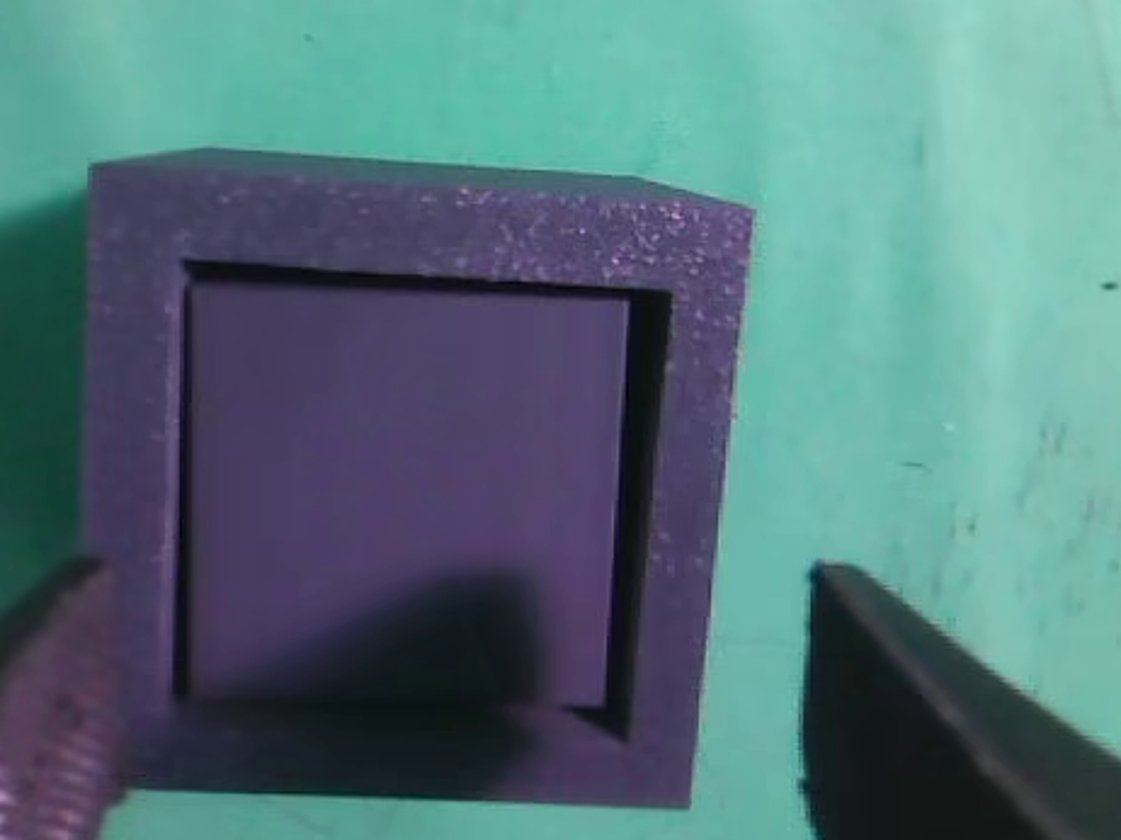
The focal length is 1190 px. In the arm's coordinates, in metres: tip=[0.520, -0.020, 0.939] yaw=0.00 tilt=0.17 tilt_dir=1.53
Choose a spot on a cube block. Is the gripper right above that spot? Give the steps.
Cube block: at (399, 491)
Going straight down, the gripper lands at: (443, 432)
Error right in the image ≈ -0.006 m
Error up in the image ≈ -0.007 m
Image right, in the arm's axes = (cos(yaw), sin(yaw)) = (cos(0.00), sin(0.00)) = (1.000, 0.000)
Image up, in the arm's axes = (-sin(yaw), cos(yaw)) = (0.000, 1.000)
Move = error right * image right + error up * image up = -0.006 * (1.000, 0.000) + (-0.007) * (0.000, 1.000) = (-0.006, -0.007) m
New position = tip + move = (0.520, -0.020) + (-0.006, -0.007) = (0.514, -0.027) m
Length of the move = sqrt((-0.006)^2 + (-0.007)^2) = 0.009 m
Lined up (within 0.02 m)? 0.009 < 0.02, so yes
